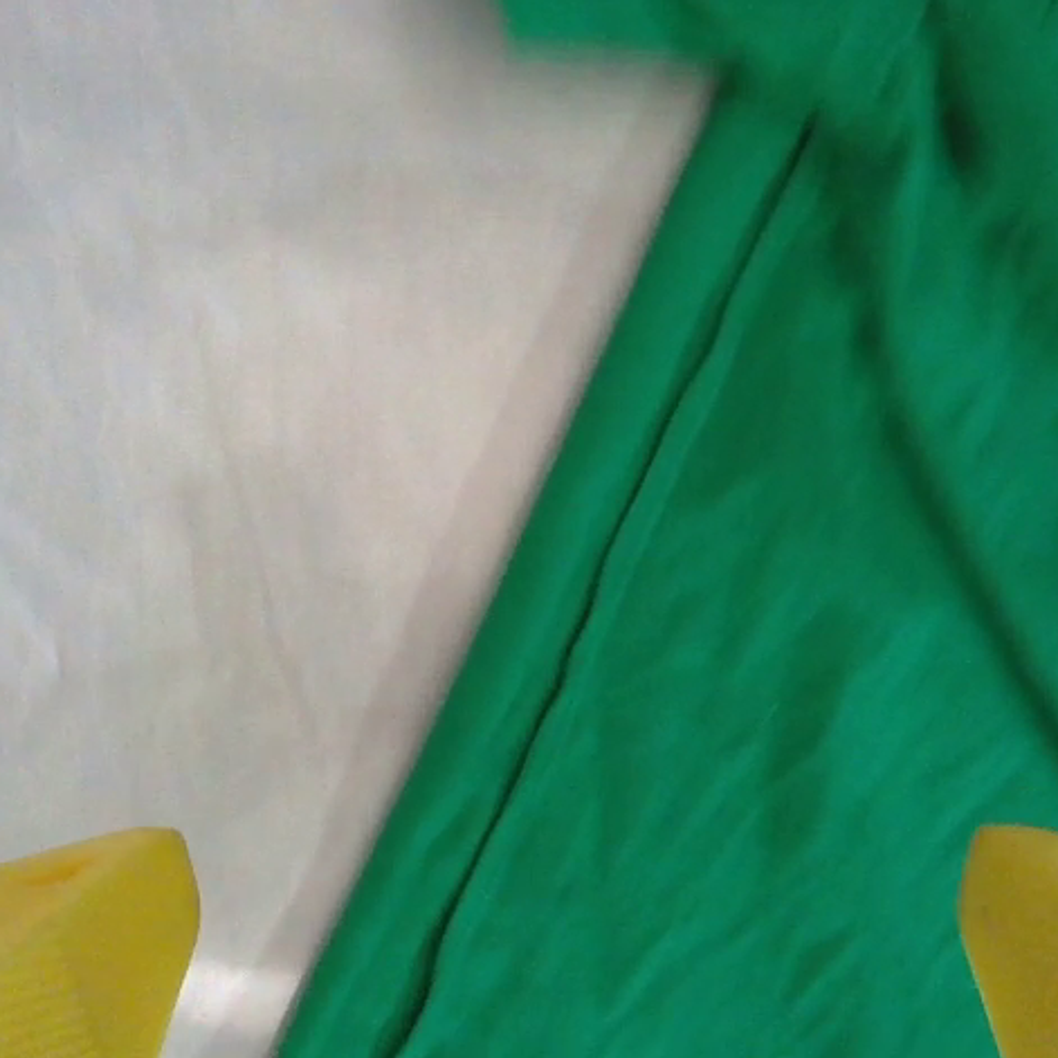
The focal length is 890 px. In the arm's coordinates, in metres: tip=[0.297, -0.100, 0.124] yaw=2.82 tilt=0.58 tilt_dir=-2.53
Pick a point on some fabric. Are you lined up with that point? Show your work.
Fabric: pixel (910, 549)
Going straight down, the gripper lands at: (401, 708)
Gap right in the image ≈ 0.127 m
Gap up in the image ≈ 0.033 m
Image right, in the arm's axes = (cos(yaw), sin(yaw)) = (cos(2.82), sin(2.82)) = (-0.949, 0.316)
Image up, in the arm's axes = (-sin(yaw), cos(yaw)) = (-0.316, -0.949)
Move = gap right * image right + gap up * image up = 0.127 * (-0.949, 0.316) + 0.033 * (-0.316, -0.949) = (-0.131, 0.009) m
Target = tip + move = (0.297, -0.100) + (-0.131, 0.009) = (0.166, -0.091) m
Length of the move = sqrt((-0.131)^2 + 0.009^2) = 0.131 m
Lined up (within 0.02 m)? 0.131 >= 0.02, so no
